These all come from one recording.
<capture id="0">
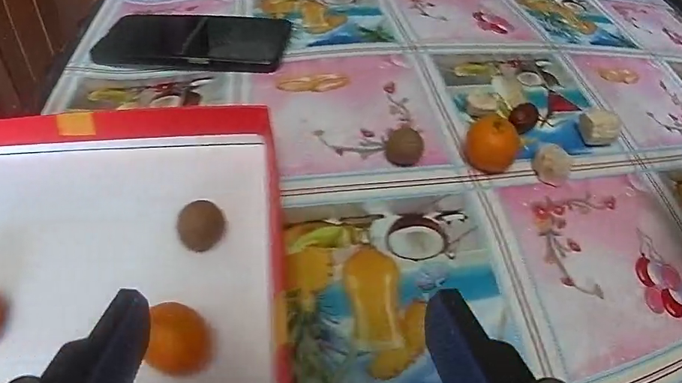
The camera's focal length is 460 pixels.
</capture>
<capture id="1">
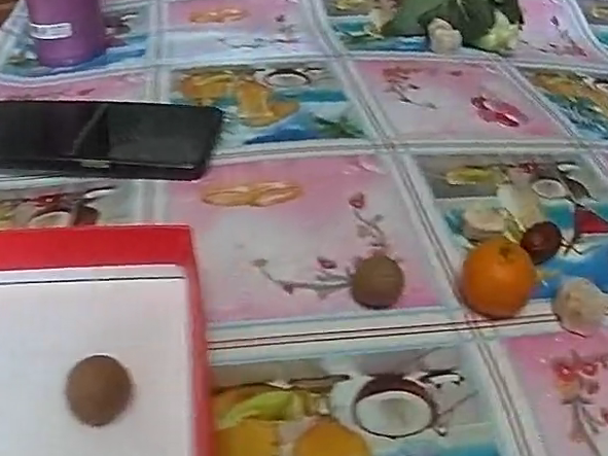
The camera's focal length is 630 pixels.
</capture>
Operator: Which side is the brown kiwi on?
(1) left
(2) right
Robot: 1
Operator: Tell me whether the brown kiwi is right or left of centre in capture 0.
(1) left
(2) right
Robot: 1
